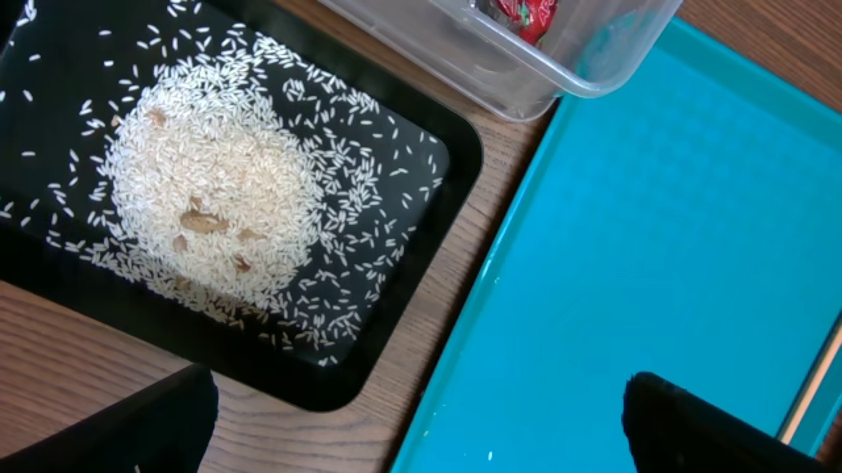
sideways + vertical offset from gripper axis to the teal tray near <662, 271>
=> Aligning the claw with the teal tray near <662, 271> in the tool frame takes 170 millimeters to the right and 82 millimeters down.
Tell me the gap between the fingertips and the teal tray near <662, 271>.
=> 267 millimeters, roughly.
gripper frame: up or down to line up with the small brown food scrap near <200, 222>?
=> Move the gripper down.
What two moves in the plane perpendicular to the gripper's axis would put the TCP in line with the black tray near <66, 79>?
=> It's 198 millimeters to the left and 48 millimeters up in the gripper's frame.
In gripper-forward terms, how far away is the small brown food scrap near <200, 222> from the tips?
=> 159 millimeters.
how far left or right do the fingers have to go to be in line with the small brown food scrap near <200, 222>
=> Should be 131 millimeters to the left.
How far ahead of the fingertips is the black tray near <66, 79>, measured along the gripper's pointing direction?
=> 179 millimeters more.
